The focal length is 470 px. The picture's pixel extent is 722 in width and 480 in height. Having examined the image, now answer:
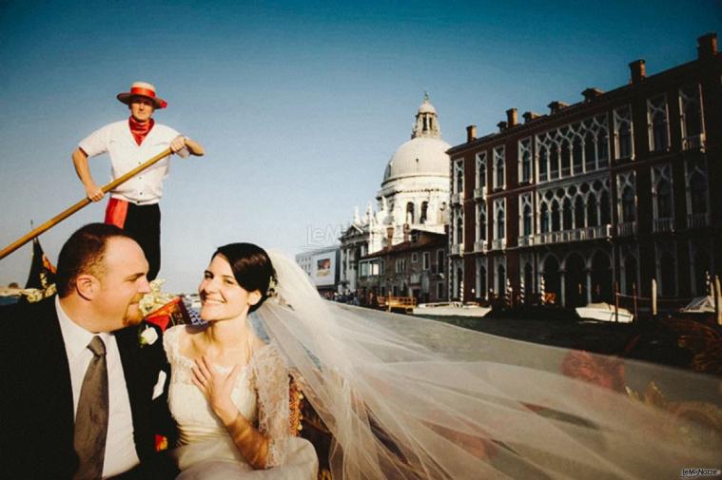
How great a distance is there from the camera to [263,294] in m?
2.70

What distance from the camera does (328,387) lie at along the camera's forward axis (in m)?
2.61

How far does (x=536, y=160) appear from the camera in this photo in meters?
28.7

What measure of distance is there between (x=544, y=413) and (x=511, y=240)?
2811 centimetres

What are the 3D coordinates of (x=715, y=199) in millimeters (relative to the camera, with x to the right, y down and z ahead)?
(15604, -1799, 20594)

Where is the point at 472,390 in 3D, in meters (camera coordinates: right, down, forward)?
(0.67, 0.90, 2.80)

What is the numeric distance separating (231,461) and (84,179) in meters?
2.05

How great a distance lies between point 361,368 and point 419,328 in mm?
754

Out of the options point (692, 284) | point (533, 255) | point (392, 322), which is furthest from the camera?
point (533, 255)

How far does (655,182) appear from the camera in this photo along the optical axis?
2281cm

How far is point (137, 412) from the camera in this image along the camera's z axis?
6.34 feet

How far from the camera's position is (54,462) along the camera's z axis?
1565mm

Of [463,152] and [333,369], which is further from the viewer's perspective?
[463,152]

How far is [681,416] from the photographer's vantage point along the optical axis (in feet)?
7.46

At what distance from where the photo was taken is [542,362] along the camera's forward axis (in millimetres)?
2869

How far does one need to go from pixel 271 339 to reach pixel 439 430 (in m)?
1.08

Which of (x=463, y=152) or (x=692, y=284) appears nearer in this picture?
(x=692, y=284)

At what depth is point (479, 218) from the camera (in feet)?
104

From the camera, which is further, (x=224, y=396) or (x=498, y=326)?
(x=498, y=326)

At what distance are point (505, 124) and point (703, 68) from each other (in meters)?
11.4

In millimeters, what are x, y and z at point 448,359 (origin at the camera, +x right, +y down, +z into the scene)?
(585, 801, 3131)

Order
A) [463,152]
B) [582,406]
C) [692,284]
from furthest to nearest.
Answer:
[463,152], [692,284], [582,406]

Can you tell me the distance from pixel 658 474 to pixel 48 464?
2.41 m
